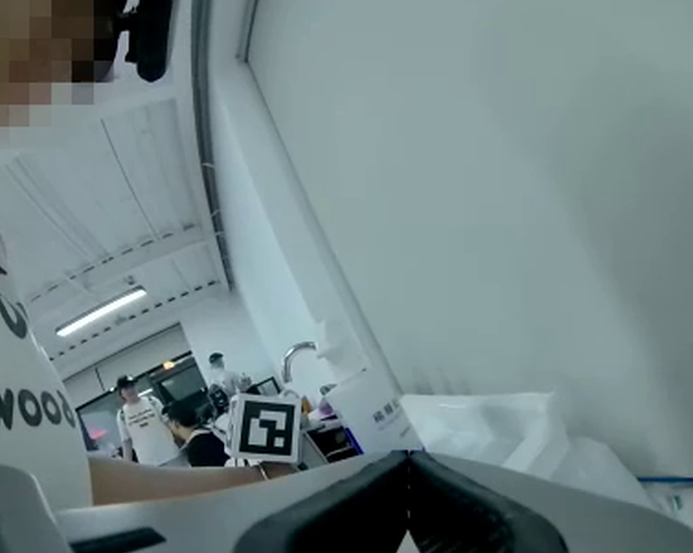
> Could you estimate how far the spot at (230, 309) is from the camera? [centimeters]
433.4
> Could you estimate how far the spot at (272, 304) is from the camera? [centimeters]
165.0
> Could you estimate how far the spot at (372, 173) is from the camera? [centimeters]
70.4
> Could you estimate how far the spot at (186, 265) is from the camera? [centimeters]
365.5
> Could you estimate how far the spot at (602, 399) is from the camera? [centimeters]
31.0
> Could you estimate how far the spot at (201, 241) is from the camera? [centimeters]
303.3
